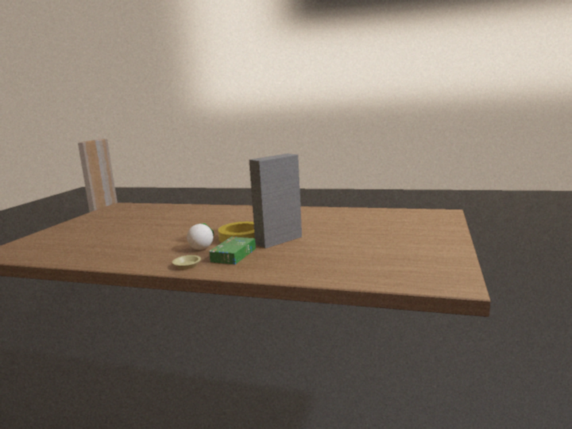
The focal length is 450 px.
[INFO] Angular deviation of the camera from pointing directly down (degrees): 75
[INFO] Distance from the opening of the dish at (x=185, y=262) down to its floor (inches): 0.4
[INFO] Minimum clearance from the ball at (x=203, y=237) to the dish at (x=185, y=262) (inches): 1.8
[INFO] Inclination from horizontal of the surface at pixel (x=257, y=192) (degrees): 90
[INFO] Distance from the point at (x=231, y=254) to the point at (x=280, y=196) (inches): 7.0
